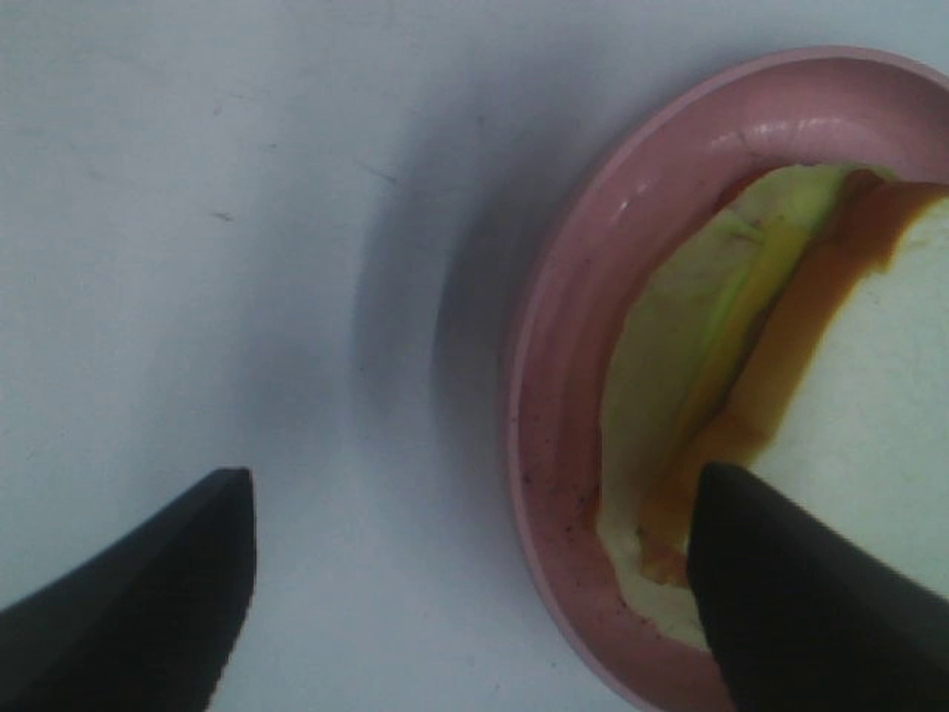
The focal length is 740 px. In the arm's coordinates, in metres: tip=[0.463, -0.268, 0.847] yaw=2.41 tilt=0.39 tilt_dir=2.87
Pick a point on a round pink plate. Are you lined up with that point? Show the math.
Round pink plate: at (571, 312)
Going straight down, the gripper lands at: (349, 377)
Gap right in the image ≈ 0.063 m
Gap up in the image ≈ 0.018 m
Image right, in the arm's axes = (cos(yaw), sin(yaw)) = (cos(2.41), sin(2.41)) = (-0.744, 0.668)
Image up, in the arm's axes = (-sin(yaw), cos(yaw)) = (-0.668, -0.744)
Move = gap right × image right + gap up × image up = 0.063 × (-0.744, 0.668) + 0.018 × (-0.668, -0.744) = (-0.059, 0.029) m
New position = tip + move = (0.463, -0.268) + (-0.059, 0.029) = (0.404, -0.239) m
Distance to move = √((-0.059)² + 0.029²) = 0.066 m
Lined up (within 0.02 m)? 0.066 ≥ 0.02, so no
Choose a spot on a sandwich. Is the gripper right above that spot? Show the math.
Sandwich: at (875, 373)
Going straight down, the gripper lands at: (349, 377)
Gap right in the image ≈ 0.130 m
Gap up in the image ≈ 0.005 m
Image right, in the arm's axes = (cos(yaw), sin(yaw)) = (cos(2.41), sin(2.41)) = (-0.744, 0.668)
Image up, in the arm's axes = (-sin(yaw), cos(yaw)) = (-0.668, -0.744)
Move = gap right × image right + gap up × image up = 0.130 × (-0.744, 0.668) + 0.005 × (-0.668, -0.744) = (-0.100, 0.083) m
New position = tip + move = (0.463, -0.268) + (-0.100, 0.083) = (0.363, -0.185) m
Distance to move = √((-0.100)² + 0.083²) = 0.130 m
Lined up (within 0.02 m)? 0.130 ≥ 0.02, so no
